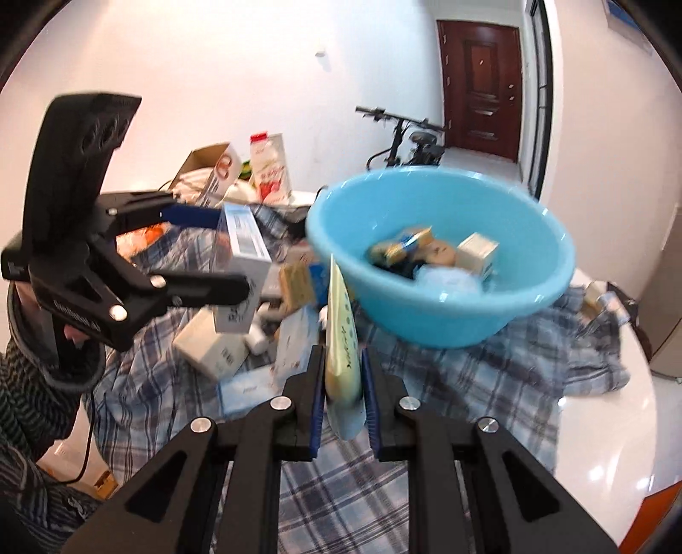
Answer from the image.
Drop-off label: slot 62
Estimate the real-world distance between the spot at pixel (264,93) and the spot at pixel (560,241). Use a full sentence.
Answer: From the spot at pixel (264,93) to the spot at pixel (560,241) it is 1.191 metres.
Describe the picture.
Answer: A gripper holds a slim pale packet or tube in front of a blue basin on a cluttered table covered with a checked cloth, while another gripper at the left holds a box.
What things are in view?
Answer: Blue basin, boxes, checked cloth, grippers, bicycle, door
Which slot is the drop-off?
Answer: The drop-off is slot 62.
Tell me whether the spot at pixel (264,93) is closer to the camera than the spot at pixel (560,241). Reply YES or NO.
Answer: NO
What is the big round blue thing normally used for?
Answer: Holding or washing things
Is the spot at pixel (368,452) located more distant from the camera compared to the upright yellow tube at (341,341)? Reply YES or NO.
Answer: YES
How far off is the upright yellow tube at (341,341) from the spot at pixel (370,493)? Reply in plain English.
Answer: Straight-line distance, the spot at pixel (370,493) to the upright yellow tube at (341,341): 0.176 metres.
